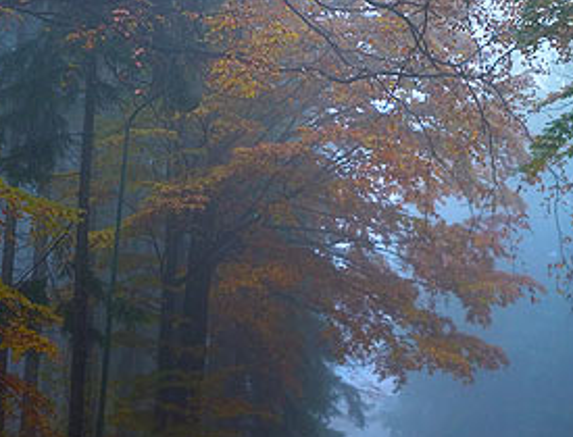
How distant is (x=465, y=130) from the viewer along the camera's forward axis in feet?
47.5

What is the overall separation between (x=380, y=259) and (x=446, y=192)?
10.2ft

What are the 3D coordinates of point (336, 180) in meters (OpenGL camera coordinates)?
(0.99, 0.78, -18.67)

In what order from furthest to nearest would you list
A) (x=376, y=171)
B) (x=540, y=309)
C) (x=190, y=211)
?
(x=540, y=309) → (x=190, y=211) → (x=376, y=171)

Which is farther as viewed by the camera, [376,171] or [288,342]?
[288,342]

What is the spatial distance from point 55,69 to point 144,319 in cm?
480

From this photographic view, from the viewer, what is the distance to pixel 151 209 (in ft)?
57.7

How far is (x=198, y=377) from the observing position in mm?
18110

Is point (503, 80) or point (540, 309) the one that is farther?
point (540, 309)

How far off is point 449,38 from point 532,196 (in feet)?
60.3

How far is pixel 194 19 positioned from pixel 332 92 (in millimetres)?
4279

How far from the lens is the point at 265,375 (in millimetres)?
22217

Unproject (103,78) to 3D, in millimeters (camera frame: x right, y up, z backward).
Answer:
(-3680, 2815, -17746)

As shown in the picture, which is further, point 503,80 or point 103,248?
point 103,248

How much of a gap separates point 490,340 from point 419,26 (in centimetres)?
2855

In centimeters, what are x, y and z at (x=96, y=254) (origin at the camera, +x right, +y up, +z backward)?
(-394, -75, -1819)

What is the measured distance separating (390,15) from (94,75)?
5.00 meters

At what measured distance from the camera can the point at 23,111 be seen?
14.8m

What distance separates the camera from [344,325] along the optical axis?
67.3ft

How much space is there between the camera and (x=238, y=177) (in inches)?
743

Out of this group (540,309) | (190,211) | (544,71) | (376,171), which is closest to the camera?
(544,71)

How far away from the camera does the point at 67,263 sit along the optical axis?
16.5 metres

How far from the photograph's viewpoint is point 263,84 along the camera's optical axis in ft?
47.3
